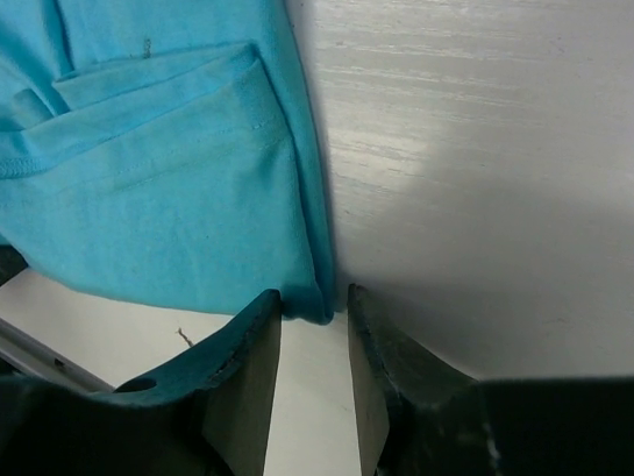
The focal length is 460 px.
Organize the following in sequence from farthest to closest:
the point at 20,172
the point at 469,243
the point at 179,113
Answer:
the point at 20,172, the point at 179,113, the point at 469,243

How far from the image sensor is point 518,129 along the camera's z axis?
0.106 m

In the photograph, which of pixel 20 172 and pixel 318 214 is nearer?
pixel 318 214

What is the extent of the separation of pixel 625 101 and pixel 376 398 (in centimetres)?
8.1

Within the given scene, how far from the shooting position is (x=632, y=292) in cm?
10.7

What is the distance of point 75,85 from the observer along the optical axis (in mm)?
162

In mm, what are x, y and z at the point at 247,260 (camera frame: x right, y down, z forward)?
(-24, 8, 157)

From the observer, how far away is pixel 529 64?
100mm

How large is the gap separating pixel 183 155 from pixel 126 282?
0.217ft

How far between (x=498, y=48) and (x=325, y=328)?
0.346 ft

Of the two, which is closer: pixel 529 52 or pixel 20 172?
pixel 529 52

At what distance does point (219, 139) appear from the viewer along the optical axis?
0.142 m

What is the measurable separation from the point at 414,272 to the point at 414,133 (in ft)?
0.136

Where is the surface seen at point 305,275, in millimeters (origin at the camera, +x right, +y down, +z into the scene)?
(-4, 12, 148)

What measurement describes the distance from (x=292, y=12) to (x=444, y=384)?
0.102m

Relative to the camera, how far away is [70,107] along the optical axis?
17.1cm

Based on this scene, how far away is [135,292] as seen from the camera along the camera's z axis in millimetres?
189

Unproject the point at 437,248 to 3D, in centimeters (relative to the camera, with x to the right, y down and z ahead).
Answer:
(3.4, 0.3, 12.9)

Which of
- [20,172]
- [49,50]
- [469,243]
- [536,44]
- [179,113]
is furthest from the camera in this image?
[20,172]

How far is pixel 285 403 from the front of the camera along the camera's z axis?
196 millimetres

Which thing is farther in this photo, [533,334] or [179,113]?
[179,113]

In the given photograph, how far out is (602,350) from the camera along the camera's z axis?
0.116 m
